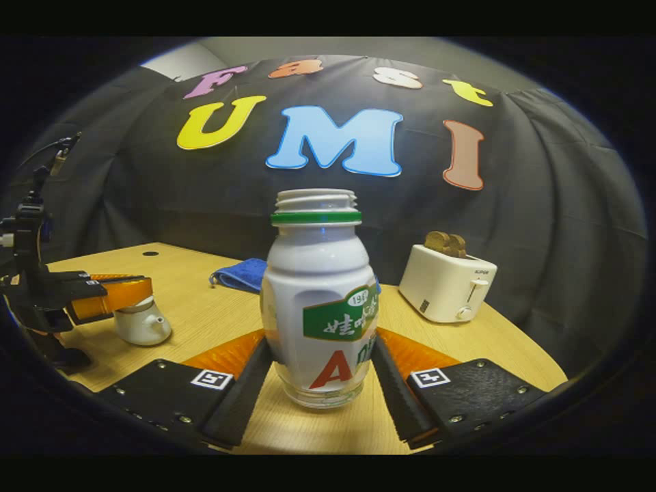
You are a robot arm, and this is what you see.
Question: Work out how far the spot at (429, 143) is from the camera's viewpoint. Measure in millimetres. A rough figure will do. Say it as you would aloud.
Answer: four hundred fifty-four millimetres

Question: From the camera's point of view, is the spot at (349, 234) more than 60 millimetres away? Reply YES or NO.
Answer: YES

Question: Figure out the depth difference between the spot at (432, 229) and the closer spot at (411, 389)
Measure in millimetres. A rough figure will do. Say it as you would aloud.
Answer: four hundred fifty-one millimetres

Question: Range to the spot at (178, 376), in millimetres? A rough figure will do. Say it as you would aloud.
Answer: fifty millimetres

